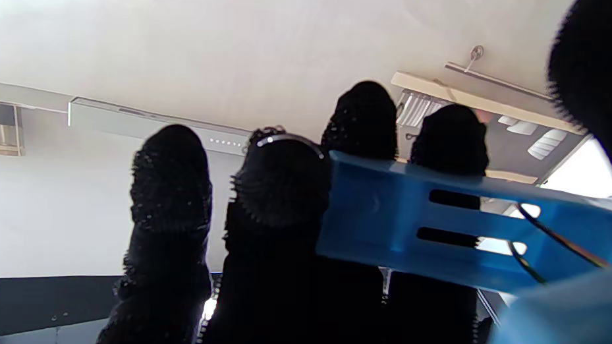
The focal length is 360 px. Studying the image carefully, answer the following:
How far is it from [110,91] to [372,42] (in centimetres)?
47.1

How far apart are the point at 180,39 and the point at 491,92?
67.1 centimetres

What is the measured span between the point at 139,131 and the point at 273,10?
1.071 ft

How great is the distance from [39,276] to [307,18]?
0.852 m

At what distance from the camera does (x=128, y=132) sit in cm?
67.1

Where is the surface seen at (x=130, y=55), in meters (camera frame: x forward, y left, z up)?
(0.595, 0.285, 0.190)

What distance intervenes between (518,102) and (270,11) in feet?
2.098

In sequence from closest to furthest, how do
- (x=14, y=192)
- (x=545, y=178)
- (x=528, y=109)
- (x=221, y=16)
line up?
(x=221, y=16)
(x=14, y=192)
(x=528, y=109)
(x=545, y=178)

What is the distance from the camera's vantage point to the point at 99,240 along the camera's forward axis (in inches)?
33.51

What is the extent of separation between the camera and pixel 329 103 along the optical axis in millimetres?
730

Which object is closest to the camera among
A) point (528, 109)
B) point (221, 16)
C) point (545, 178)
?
point (221, 16)

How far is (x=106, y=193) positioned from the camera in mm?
771

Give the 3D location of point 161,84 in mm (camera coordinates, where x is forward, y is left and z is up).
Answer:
(637, 250, 153)

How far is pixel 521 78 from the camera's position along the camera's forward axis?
793 mm

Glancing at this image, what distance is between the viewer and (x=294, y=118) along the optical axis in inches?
29.11

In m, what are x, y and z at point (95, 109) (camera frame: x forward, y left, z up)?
(0.633, 0.358, 0.109)

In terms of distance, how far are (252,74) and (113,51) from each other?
22.3 cm

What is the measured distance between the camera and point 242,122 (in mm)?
720

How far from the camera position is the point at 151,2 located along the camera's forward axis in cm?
54.9

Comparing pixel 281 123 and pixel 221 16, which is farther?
pixel 281 123

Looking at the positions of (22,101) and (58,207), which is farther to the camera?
(58,207)

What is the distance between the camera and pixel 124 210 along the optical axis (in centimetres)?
81.2
